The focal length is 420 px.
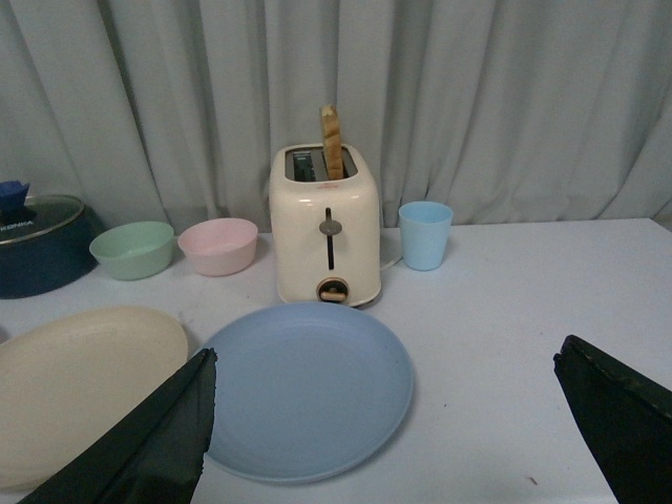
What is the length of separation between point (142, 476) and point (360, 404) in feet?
1.16

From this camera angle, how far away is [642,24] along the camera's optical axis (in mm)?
560

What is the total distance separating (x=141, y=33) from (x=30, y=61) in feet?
0.52

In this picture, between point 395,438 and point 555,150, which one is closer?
point 395,438

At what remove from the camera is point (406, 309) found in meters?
0.54

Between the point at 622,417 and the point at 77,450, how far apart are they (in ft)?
1.42

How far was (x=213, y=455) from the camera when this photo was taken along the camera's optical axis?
13.85 inches

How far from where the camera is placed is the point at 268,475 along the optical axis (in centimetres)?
33.7

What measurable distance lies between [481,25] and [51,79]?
1.897 feet

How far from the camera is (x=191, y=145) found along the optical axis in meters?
0.61

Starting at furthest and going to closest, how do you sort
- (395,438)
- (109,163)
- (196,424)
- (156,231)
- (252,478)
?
(156,231)
(109,163)
(395,438)
(252,478)
(196,424)

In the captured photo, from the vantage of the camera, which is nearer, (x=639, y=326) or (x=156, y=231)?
(x=639, y=326)

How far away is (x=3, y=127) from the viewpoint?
0.60m

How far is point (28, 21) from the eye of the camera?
517 mm

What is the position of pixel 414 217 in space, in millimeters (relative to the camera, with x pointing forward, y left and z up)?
(635, -118, 60)

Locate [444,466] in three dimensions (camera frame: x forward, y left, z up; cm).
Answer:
(35.2, -9.2, -17.8)

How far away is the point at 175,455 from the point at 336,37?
1.894 ft

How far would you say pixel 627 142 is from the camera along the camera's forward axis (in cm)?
65.4

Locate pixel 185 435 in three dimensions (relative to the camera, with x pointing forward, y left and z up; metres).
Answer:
(0.081, 0.030, -0.035)

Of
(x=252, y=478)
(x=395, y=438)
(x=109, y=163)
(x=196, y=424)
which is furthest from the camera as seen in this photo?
(x=109, y=163)

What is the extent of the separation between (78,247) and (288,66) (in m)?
0.40

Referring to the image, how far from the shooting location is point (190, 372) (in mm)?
87

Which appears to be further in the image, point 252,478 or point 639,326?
point 639,326
